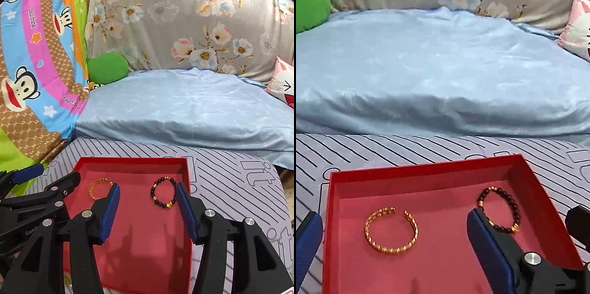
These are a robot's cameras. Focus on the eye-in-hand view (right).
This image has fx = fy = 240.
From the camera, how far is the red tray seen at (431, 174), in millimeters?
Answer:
278 millimeters
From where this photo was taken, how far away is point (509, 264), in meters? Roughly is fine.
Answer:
0.08 meters
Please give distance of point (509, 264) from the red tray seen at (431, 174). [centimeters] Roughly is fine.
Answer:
21 centimeters
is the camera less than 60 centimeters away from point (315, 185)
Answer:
yes
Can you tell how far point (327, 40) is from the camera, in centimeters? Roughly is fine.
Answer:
64 centimeters
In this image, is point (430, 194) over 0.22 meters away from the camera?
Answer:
yes
